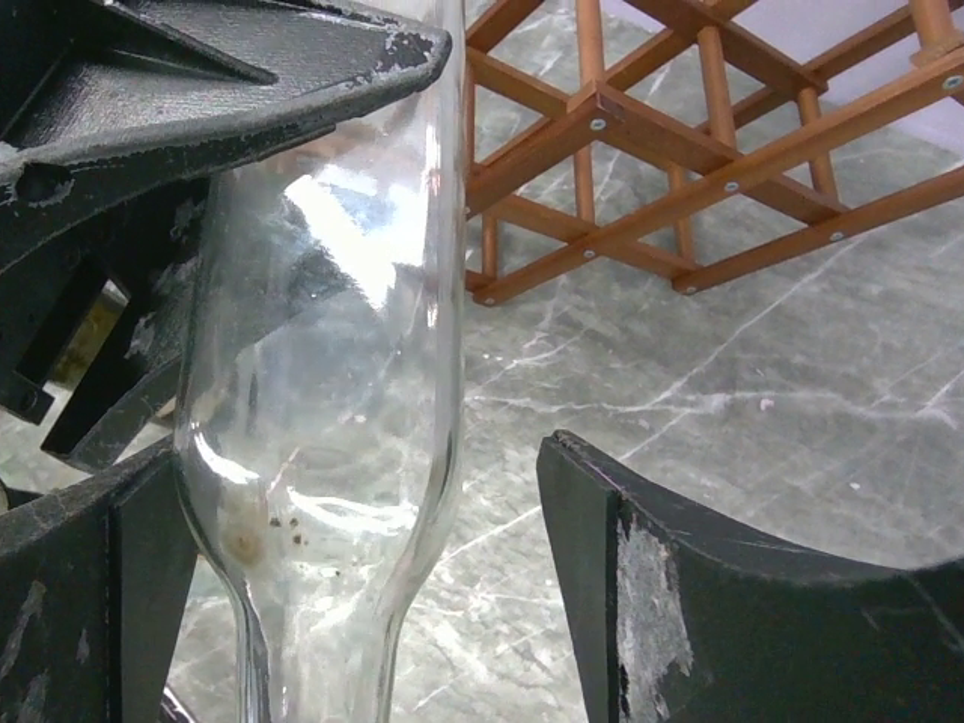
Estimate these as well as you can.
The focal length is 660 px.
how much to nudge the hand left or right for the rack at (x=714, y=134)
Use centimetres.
right: 18.8
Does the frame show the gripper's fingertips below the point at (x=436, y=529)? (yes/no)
No.
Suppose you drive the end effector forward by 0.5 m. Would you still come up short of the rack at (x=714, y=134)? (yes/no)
No.
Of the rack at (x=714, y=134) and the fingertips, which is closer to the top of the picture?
The rack at (x=714, y=134).
